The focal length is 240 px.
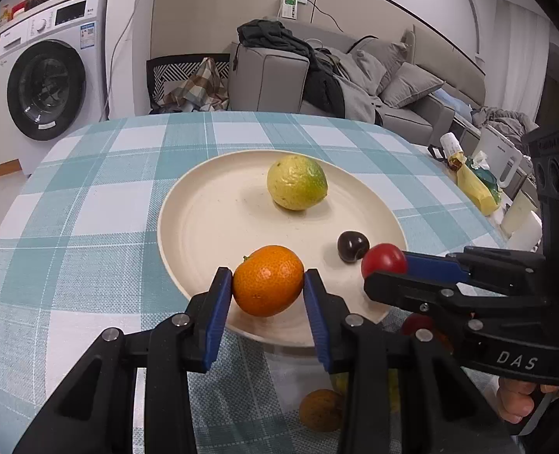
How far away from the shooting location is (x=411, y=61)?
1.51 metres

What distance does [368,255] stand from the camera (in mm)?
138

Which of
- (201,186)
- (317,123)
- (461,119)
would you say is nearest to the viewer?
(201,186)

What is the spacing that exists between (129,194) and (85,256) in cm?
8.1

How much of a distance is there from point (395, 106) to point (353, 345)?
5.104 ft

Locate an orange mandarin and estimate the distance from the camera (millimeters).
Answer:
(268, 285), 112 millimeters

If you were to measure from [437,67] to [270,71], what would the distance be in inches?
83.19

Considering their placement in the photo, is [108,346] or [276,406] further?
[276,406]

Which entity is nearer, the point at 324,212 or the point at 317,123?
the point at 324,212

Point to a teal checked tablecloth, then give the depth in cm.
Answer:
(80,202), 17.7 cm

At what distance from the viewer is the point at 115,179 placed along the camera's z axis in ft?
0.69

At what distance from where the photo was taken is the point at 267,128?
353mm

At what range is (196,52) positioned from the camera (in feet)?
3.82

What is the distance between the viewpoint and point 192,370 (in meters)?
0.07

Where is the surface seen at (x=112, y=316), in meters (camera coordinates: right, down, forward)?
(-0.108, 0.061, 0.120)

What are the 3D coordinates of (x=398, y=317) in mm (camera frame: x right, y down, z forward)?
(93, 71, 159)

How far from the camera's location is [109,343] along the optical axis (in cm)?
5.9

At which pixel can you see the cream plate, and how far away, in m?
(204, 221), 0.187 m

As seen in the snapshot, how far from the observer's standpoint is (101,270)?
0.14 meters

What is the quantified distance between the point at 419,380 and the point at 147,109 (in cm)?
160.3
